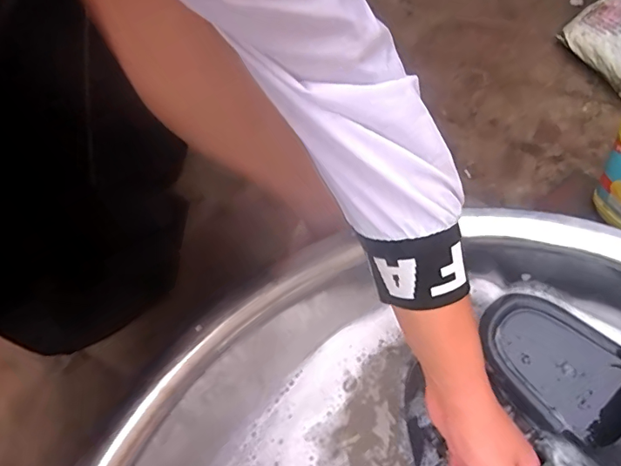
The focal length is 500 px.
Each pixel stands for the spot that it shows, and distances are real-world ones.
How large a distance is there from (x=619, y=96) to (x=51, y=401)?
2.674 feet

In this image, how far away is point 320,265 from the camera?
462 millimetres

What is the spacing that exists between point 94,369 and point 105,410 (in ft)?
0.162

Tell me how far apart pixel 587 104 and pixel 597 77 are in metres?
0.057

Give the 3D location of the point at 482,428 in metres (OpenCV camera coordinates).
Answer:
(0.130, 0.146, 0.367)

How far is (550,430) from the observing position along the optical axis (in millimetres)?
411

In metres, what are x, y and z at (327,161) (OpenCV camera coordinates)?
(0.013, -0.045, 0.314)

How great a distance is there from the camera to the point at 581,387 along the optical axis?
1.361ft

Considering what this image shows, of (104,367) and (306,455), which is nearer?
(306,455)

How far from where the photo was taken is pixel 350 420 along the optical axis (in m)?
0.481

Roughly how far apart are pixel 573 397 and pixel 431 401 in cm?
13.5

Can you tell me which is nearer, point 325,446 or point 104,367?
point 325,446

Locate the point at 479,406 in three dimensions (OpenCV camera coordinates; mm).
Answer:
(129, 130, 370)

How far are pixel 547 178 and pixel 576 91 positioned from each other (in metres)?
0.170

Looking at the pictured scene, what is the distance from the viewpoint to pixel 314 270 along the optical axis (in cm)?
46.3

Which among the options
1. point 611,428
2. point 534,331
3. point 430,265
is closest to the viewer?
point 430,265

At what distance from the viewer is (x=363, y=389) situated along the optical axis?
491mm

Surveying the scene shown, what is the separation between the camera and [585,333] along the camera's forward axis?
43.4 cm

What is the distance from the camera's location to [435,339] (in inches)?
14.62

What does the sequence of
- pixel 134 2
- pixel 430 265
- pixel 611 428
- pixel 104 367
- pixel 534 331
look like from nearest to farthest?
pixel 134 2 → pixel 430 265 → pixel 611 428 → pixel 534 331 → pixel 104 367

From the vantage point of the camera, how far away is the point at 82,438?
599 millimetres

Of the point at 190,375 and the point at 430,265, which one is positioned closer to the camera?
the point at 430,265

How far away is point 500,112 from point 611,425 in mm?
450
